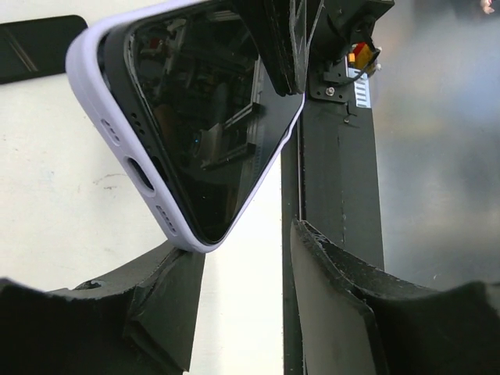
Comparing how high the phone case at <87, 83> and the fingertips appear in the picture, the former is higher.
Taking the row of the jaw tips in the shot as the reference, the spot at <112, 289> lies below it.
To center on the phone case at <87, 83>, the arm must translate left.
